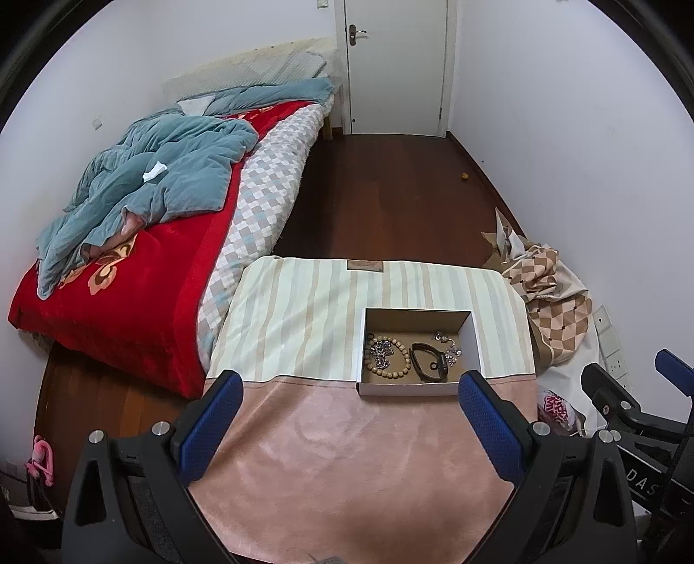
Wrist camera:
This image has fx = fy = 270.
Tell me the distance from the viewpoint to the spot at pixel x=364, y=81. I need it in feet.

5.4

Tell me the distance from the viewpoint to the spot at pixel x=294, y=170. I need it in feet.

2.7

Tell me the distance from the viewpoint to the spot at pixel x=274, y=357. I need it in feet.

1.4

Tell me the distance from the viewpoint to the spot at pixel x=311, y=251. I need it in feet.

4.0

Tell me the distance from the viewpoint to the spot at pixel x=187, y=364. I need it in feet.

1.5

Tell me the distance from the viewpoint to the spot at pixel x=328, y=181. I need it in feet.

5.2

